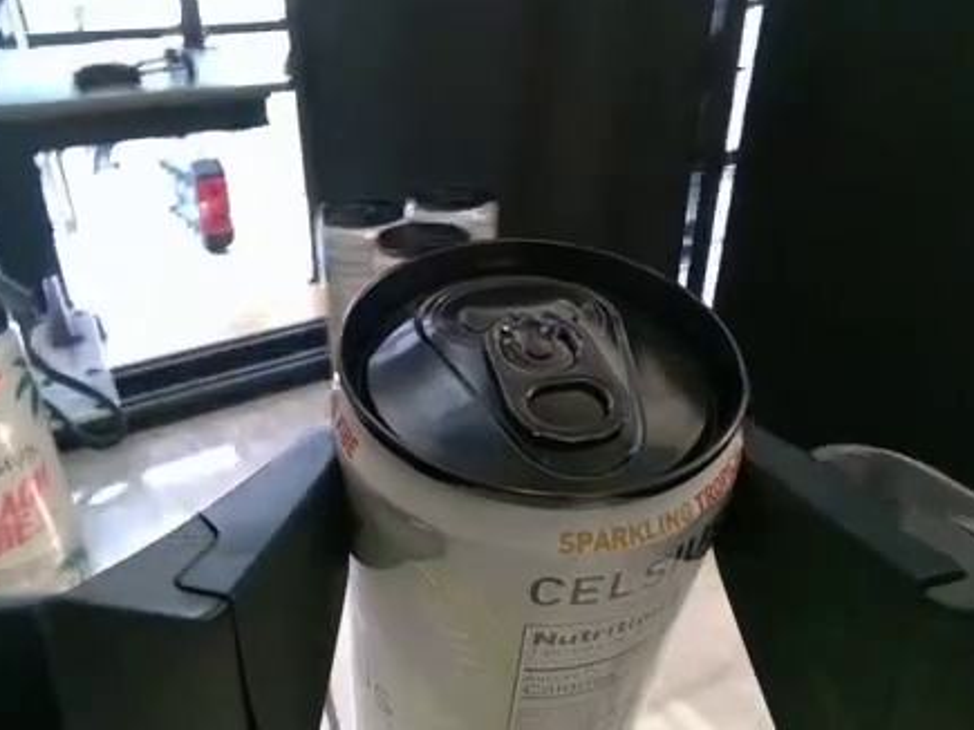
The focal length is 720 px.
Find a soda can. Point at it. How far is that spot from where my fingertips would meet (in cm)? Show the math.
Where the fingertips would meet: pixel (533, 451), depth: about 10.9 cm
Soda can: pixel (446, 204), depth: about 46.7 cm
Ahead = object depth - fingertip depth = 46.7 - 10.9 = 35.8 cm
Right of the fingertips: about -2.1 cm
Down from the fingertips: about -9.8 cm
Straight-line distance = sqrt(ahead^2 + right^2 + down^2) = sqrt(35.8^2 + (-2.1)^2 + (-9.8)^2) = 37.2 cm
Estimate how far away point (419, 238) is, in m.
0.42
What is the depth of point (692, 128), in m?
0.94
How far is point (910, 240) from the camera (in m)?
0.78
